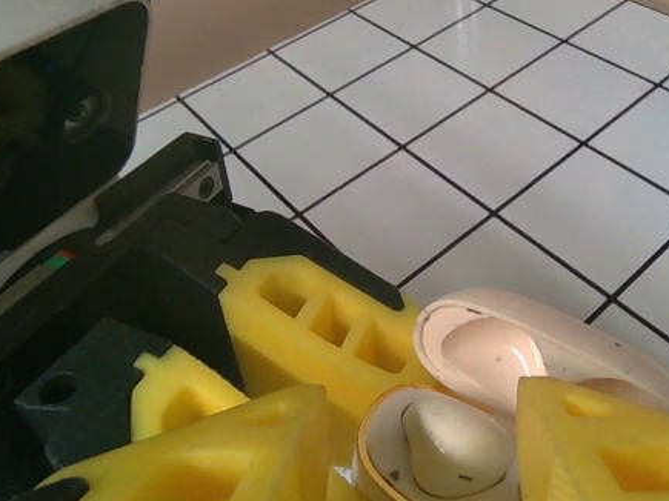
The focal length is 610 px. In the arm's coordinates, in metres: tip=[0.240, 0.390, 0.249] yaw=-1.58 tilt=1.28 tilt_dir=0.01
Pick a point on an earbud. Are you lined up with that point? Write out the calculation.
Earbud: pixel (452, 444)
Going straight down, the gripper lands at: (425, 440)
Gap right in the picture ≈ 0.005 m
Gap up in the picture ≈ -0.001 m
Picture right, in the arm's axes = (cos(yaw), sin(yaw)) = (cos(-1.58), sin(-1.58)) = (-0.009, -1.000)
Picture up, in the arm's axes = (-sin(yaw), cos(yaw)) = (1.000, -0.009)
Move = gap right × picture right + gap up × picture up = 0.005 × (-0.009, -1.000) + (-0.001) × (1.000, -0.009) = (-0.001, -0.005) m
New position = tip + move = (0.240, 0.390) + (-0.001, -0.005) = (0.239, 0.385) m
Length of the move = √((-0.001)² + (-0.005)²) = 0.005 m
Lined up (within 0.02 m)? 0.005 < 0.02, so yes
